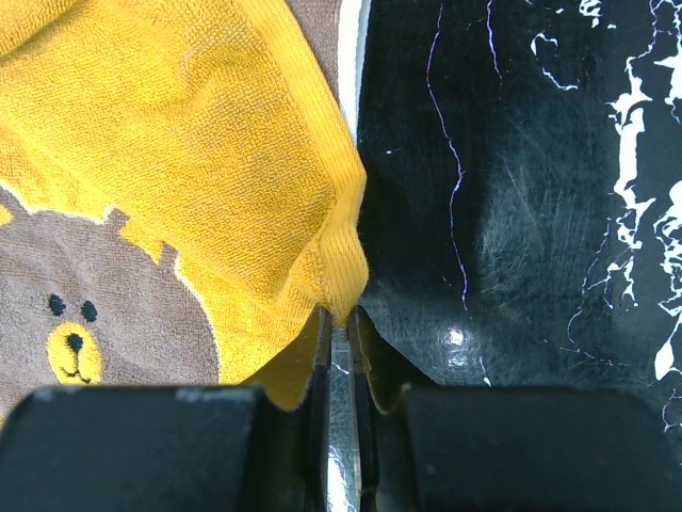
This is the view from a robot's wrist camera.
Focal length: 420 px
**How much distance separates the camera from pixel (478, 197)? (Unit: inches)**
Pixel (478, 197) sits about 6 in away.

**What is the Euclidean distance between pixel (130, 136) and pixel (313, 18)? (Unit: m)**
Close to 0.08 m.

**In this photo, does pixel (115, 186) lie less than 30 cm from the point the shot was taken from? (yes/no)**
Yes

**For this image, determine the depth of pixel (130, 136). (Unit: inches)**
Its depth is about 6 in.

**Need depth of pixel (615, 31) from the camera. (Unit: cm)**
Estimated at 14 cm.

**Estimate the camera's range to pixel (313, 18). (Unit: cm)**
14 cm from the camera.

